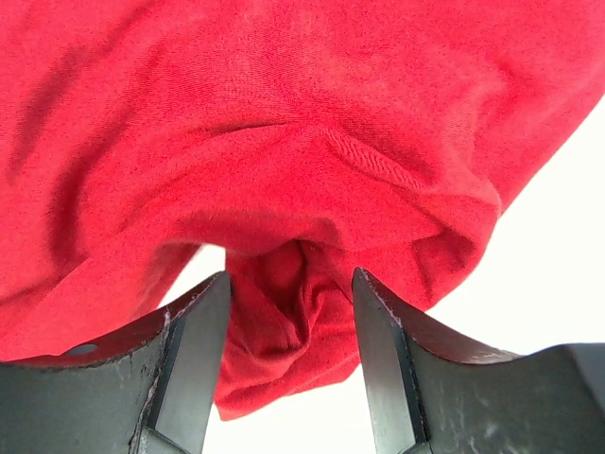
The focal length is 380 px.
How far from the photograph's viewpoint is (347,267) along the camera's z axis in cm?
16.8

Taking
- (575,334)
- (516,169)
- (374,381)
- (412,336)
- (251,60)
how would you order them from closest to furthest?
(412,336)
(374,381)
(251,60)
(516,169)
(575,334)

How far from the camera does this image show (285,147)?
14.7 centimetres

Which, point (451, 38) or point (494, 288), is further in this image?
point (494, 288)

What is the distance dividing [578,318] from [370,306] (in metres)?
0.21

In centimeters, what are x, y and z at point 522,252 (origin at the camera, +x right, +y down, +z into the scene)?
(12.8, 1.3, 21.8)

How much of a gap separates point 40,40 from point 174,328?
0.426 feet

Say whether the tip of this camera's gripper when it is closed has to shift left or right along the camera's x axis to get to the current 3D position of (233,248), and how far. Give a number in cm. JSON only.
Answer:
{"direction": "left", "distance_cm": 2.5}

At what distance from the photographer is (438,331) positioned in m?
0.09

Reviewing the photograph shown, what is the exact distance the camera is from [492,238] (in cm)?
21.1

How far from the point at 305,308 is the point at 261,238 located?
38 millimetres

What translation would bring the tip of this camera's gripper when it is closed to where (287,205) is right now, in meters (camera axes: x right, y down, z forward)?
(-0.001, -0.029, 0.002)

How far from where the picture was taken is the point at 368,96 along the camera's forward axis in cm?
14.7

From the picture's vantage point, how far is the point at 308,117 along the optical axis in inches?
5.81

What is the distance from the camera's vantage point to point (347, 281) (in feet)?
0.55

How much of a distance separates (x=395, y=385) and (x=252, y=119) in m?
0.11

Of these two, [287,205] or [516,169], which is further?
[516,169]

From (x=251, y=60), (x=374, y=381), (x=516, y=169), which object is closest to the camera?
(x=374, y=381)

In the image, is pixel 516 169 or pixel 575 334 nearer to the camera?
pixel 516 169

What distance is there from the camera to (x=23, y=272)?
153 millimetres

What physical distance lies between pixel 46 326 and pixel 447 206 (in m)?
0.17

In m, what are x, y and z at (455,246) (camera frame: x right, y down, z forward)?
(0.069, 0.008, 0.171)

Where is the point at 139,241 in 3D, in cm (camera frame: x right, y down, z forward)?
(-6.6, 0.5, 14.9)

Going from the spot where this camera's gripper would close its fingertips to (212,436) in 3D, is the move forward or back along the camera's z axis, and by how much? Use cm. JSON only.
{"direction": "forward", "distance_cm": 5.4}

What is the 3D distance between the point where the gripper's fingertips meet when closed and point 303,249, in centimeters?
2.6

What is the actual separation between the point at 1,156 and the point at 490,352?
17.7cm

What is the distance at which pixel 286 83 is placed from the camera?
0.14 metres
